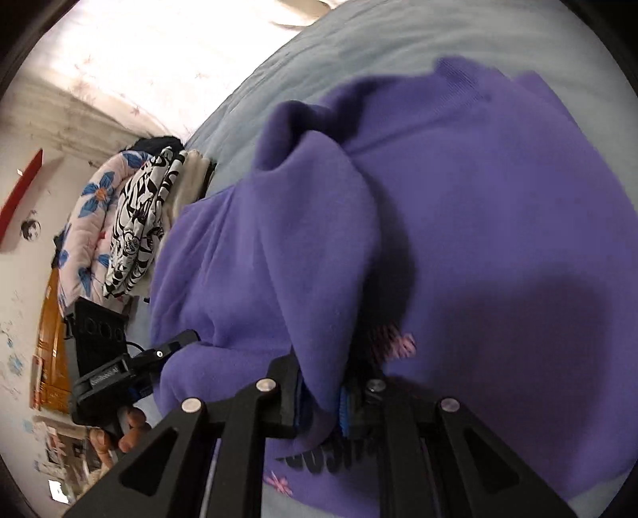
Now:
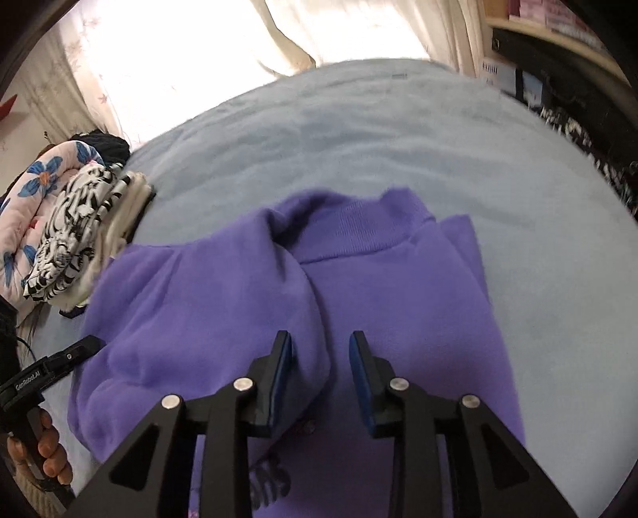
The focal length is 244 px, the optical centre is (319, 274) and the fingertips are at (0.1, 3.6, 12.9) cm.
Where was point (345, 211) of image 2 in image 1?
[400, 89]
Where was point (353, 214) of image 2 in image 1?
[409, 89]
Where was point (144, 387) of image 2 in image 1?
[219, 347]
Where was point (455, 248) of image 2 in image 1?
[539, 96]
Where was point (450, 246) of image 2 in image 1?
[531, 96]
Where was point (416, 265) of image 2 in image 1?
[494, 126]
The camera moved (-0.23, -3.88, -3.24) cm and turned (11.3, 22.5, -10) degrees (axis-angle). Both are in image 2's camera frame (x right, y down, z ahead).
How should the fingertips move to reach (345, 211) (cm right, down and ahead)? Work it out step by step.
Match in image 1: (400, 89)
Lens distortion: too large to triangulate
Estimated depth ~ 19.7 cm
Right of the camera ~ 2.2 cm
Down from the camera ~ -5.2 cm
Offset = (right, down, depth) - fingertips = (2.2, -5.2, 19.7) - (0.1, 3.6, 12.9) = (2.1, -8.8, 6.8) cm
Between the fingers? no
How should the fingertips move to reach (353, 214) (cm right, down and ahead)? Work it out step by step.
Match in image 1: (409, 89)
Lens distortion: too large to triangulate
Estimated depth ~ 19.5 cm
Right of the camera ~ 2.8 cm
Down from the camera ~ -5.0 cm
Offset = (right, down, depth) - fingertips = (2.8, -5.0, 19.5) - (0.1, 3.6, 12.9) = (2.7, -8.6, 6.6) cm
Between the fingers? no
